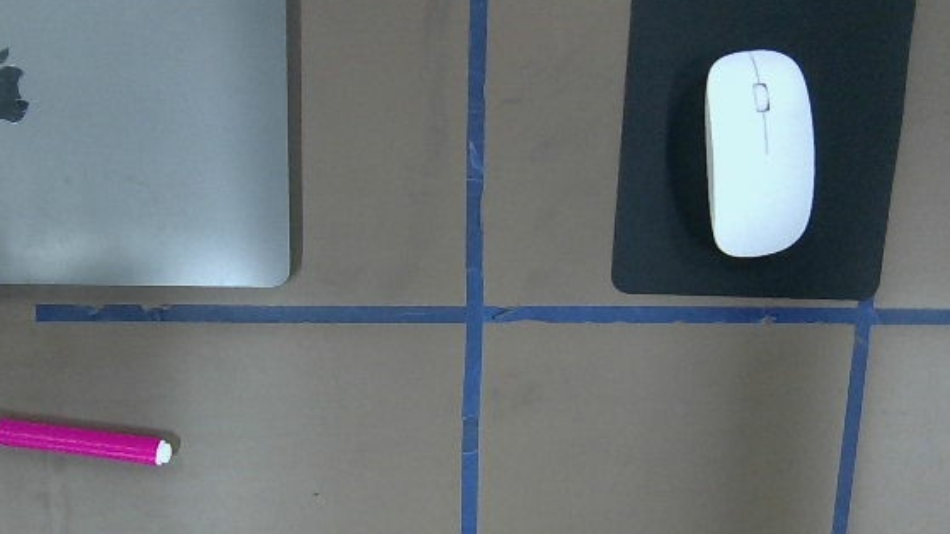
Can you estimate how long the mouse at pixel 760,142 is?
(A) 17.2in
(B) 8.7in
(C) 4.4in
(D) 34.0in

(C) 4.4in

Does the mouse at pixel 760,142 measure less than 1in from side to side?
(A) Yes
(B) No

(B) No

What is the distance between the camera and the mouse at pixel 760,142?
(A) 17.0in
(B) 8.3in
(C) 35.0in
(D) 4.0in

(A) 17.0in

